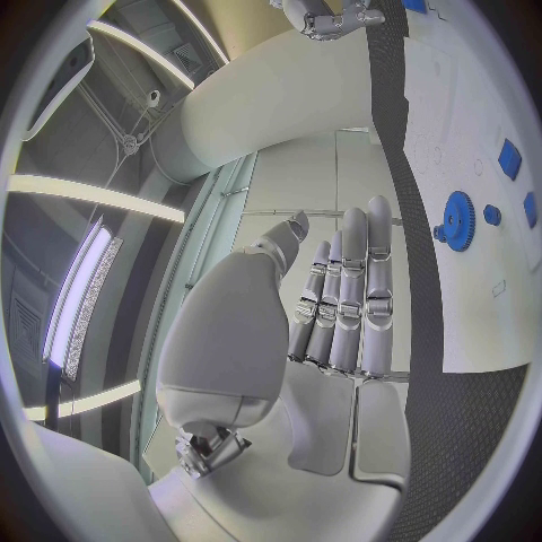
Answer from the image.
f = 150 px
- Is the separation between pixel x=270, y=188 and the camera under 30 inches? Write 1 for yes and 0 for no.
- 0
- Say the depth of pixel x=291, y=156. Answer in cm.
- approx. 149.8 centimeters
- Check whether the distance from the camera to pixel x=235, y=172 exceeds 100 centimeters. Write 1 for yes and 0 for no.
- 1
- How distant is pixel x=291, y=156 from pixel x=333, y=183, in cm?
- approx. 59.4 centimeters
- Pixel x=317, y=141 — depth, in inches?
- approx. 57.2 inches
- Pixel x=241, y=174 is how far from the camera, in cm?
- approx. 207.9 centimeters
